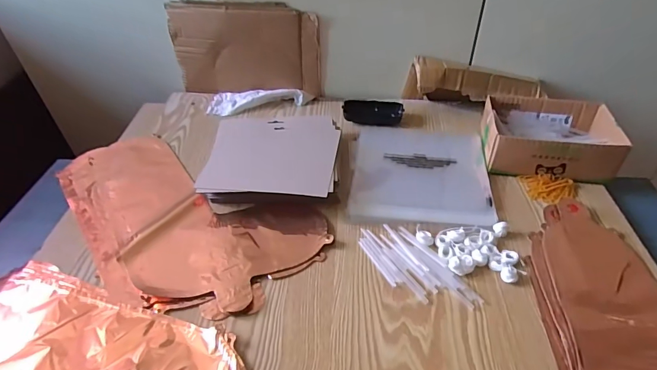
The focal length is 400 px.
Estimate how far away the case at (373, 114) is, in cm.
74.2
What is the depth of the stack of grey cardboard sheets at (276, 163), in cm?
62.3
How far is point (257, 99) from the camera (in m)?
0.767
